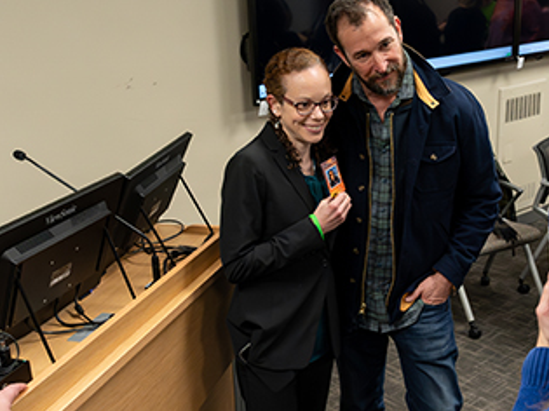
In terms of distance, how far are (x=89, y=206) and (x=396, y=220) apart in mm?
792

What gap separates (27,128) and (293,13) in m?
1.33

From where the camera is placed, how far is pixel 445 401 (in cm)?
203

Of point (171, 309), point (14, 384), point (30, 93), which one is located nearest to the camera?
point (14, 384)

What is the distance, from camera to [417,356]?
2028 mm

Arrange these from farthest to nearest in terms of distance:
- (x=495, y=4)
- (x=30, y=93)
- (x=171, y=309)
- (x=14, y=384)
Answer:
(x=495, y=4), (x=30, y=93), (x=171, y=309), (x=14, y=384)

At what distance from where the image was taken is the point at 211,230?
97.1 inches

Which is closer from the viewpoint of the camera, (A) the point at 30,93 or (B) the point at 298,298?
(B) the point at 298,298

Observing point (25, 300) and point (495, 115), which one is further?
point (495, 115)

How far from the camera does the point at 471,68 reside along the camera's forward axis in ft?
14.8

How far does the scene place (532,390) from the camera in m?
1.04

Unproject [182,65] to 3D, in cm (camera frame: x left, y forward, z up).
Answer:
(41, 338, 62)

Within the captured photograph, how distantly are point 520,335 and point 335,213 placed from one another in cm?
213

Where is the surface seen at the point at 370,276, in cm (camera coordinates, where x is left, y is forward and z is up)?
(-27, 204, -20)

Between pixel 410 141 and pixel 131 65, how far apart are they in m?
1.67

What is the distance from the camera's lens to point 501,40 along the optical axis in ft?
15.3

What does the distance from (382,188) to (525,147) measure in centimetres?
363

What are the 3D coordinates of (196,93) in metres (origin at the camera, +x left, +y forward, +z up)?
(0.35, 3.45, 0.51)

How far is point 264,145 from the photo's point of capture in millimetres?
1897

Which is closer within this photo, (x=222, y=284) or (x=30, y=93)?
(x=222, y=284)

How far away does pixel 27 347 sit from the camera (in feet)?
5.78

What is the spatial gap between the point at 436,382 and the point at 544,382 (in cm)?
102

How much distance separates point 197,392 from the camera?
6.75 ft
